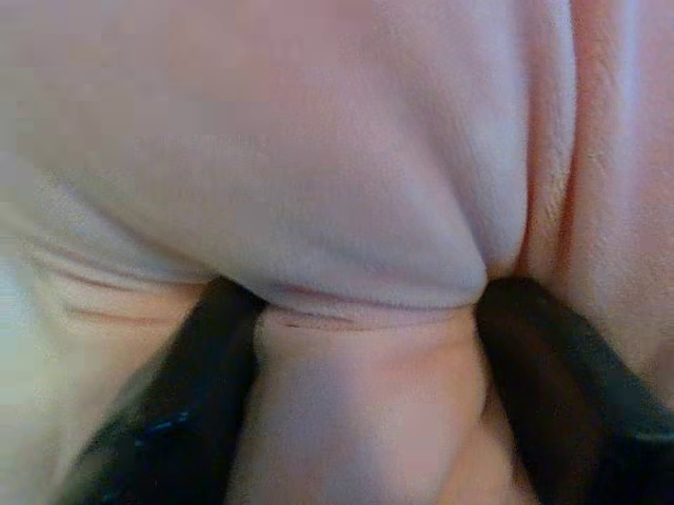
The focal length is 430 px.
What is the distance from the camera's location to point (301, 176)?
0.202ft

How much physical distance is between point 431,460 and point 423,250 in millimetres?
33

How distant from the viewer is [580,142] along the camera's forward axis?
67 millimetres

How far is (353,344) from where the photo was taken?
0.232 feet

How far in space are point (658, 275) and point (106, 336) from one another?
0.349 feet

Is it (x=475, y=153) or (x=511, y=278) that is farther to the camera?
(x=511, y=278)

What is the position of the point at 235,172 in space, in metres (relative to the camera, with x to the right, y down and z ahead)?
(-0.015, -0.012, 0.062)

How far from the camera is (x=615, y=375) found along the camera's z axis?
0.204ft

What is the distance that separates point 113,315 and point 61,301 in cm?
1.3

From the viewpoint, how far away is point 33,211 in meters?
0.08

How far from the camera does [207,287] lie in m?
0.08

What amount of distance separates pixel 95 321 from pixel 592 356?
0.314ft

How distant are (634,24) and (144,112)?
7.2cm

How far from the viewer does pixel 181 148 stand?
6.2 cm

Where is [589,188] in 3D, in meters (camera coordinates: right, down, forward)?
(0.041, -0.011, 0.069)

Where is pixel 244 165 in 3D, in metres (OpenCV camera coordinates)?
(-0.014, -0.013, 0.062)

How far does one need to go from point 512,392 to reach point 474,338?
1.2 centimetres

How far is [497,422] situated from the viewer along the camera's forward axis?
0.08 m

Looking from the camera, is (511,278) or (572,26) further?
(511,278)

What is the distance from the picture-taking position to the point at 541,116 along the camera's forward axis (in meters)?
0.07
